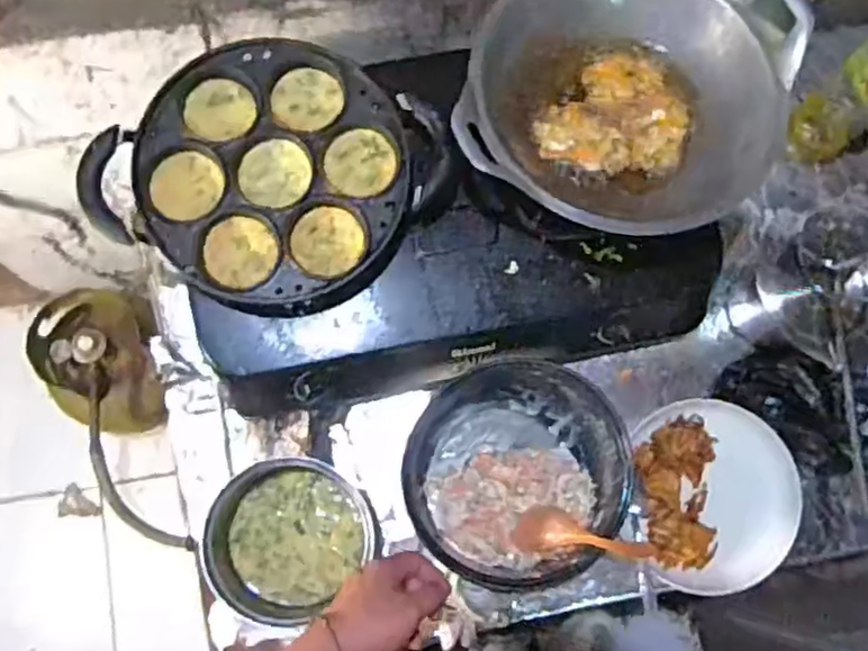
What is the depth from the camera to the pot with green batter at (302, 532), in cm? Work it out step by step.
Edges: (219, 599), (345, 478)
True size across the line of sight: about 19.5 cm
Size in pixels = sqrt((345 - 219)^2 + (599 - 478)^2) = 175 px
Focal length: about 730 px
Depth = focal length * true size / size in pixels = 730 * 19.5 / 175 = 81.3 cm
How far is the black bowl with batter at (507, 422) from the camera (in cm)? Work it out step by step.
Edges: (516, 356), (516, 591)
True size across the line of sight: about 26.6 cm
Size in pixels = 591 - 356 = 235 px
Depth = focal length * true size / size in pixels = 730 * 26.6 / 235 = 82.6 cm
